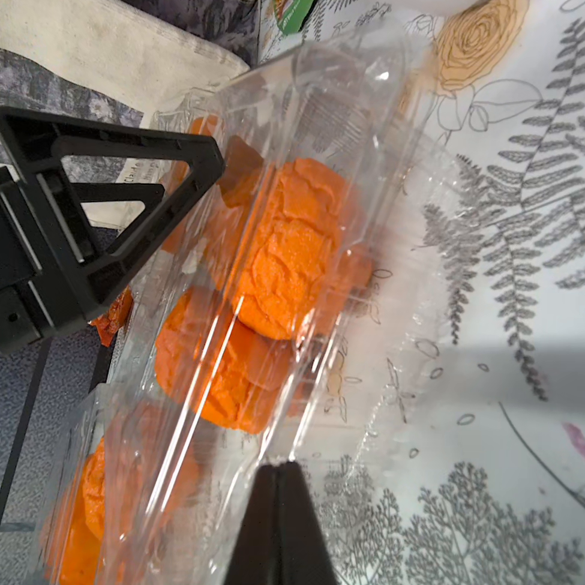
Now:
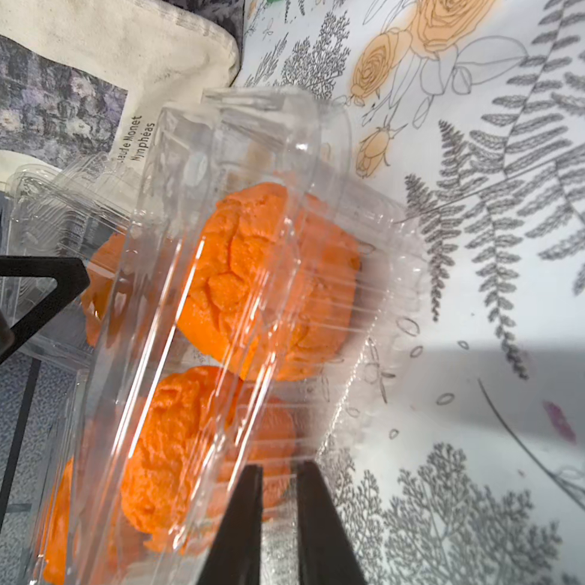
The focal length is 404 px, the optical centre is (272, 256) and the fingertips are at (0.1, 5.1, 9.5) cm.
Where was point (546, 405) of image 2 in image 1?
[566, 425]
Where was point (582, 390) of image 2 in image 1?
out of view
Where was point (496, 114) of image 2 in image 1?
[513, 151]
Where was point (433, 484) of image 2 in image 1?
[454, 502]
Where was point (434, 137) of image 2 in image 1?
[452, 169]
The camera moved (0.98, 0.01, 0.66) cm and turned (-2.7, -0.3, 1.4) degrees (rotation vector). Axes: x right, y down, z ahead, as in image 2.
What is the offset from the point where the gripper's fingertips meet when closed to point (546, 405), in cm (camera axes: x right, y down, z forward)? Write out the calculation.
Same point in image 1: (566, 425)
Lens distortion: small
Corrected for the turn = (566, 425) rotated by (2.7, 0.3, -1.4) degrees = (568, 397)
Parallax in x = 568 - 546 = 22 px
Pixels from centre = 568 - 272 = 296 px
Depth = (focal length * move right - pixels from centre * move ahead) / parallax = (404 * 0.98 - 296 * 0.66) / 22 = (395.92 - 195.36) / 22 = 200.56 / 22 = 9.1 cm
Right of the camera ~ 6.2 cm
Down from the camera ~ 3.2 cm
Offset = (right, down, depth) - fingertips = (6.2, 3.2, 9.1) - (0.1, 5.1, 9.5) = (6.1, -1.9, -0.4) cm
Would the fingertips close on that exact spot? no
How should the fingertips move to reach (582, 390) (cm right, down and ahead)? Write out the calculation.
Same point in image 1: out of view, so can't triangulate
Estimated depth ~ 8.6 cm
Right of the camera = (x - centre x) * depth / focal length = (582 - 272) * 8.6 / 404 = 6.6 cm
Down from the camera = (y - centre y) * depth / focal length = (390 - 256) * 8.6 / 404 = 2.9 cm
Offset = (right, down, depth) - fingertips = (6.6, 2.9, 8.6) - (0.1, 5.1, 9.5) = (6.5, -2.2, -0.9) cm
Would the fingertips close on that exact spot? no
